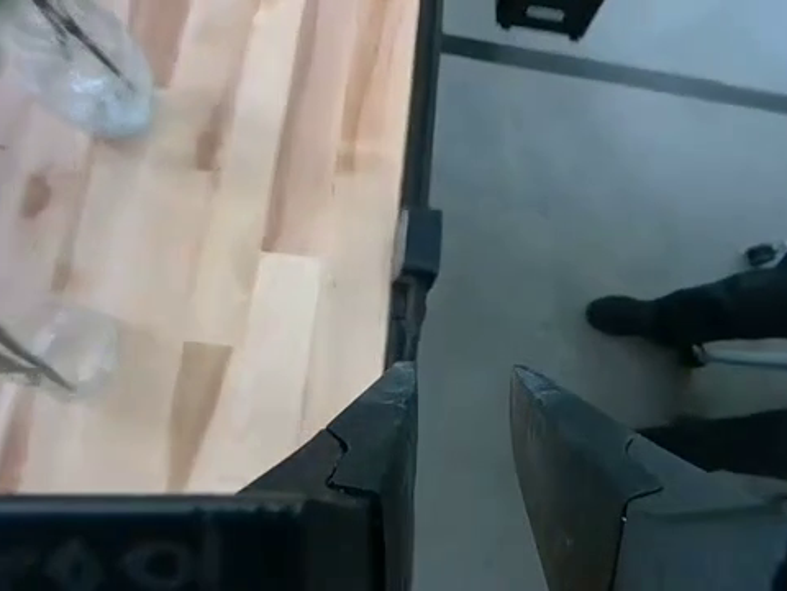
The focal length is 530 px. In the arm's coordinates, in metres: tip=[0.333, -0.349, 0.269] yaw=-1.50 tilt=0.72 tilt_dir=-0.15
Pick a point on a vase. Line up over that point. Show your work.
Vase: pixel (69, 46)
Where the gripper would land: (364, 462)
Error right in the image ~ -0.205 m
Error up in the image ~ 0.249 m
Image right, in the arm's axes = (cos(yaw), sin(yaw)) = (cos(-1.50), sin(-1.50)) = (0.071, -0.997)
Image up, in the arm's axes = (-sin(yaw), cos(yaw)) = (0.997, 0.071)
Move = error right * image right + error up * image up = -0.205 * (0.071, -0.997) + 0.249 * (0.997, 0.071) = (0.234, 0.222) m
Target = tip + move = (0.333, -0.349) + (0.234, 0.222) = (0.567, -0.127) m
Distance to move = sqrt(0.234**2 + 0.222**2) = 0.323 m
Lined up already (within 0.02 m)? 0.323 >= 0.02, so no
